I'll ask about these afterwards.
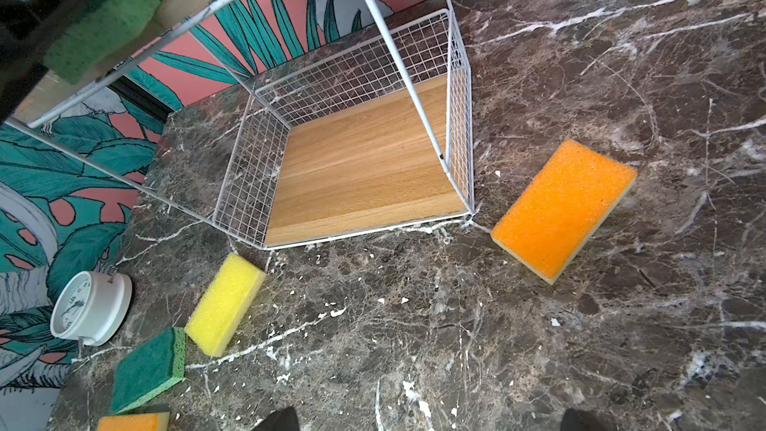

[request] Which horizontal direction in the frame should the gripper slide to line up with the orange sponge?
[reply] Right.
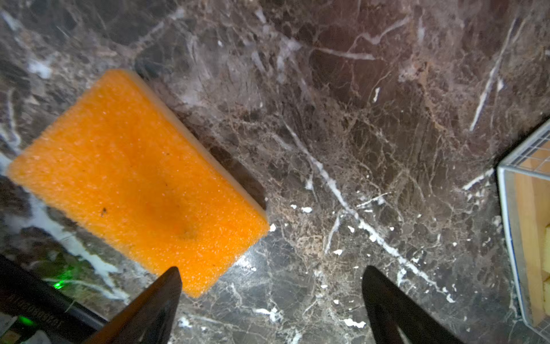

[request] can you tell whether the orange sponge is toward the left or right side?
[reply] Left.
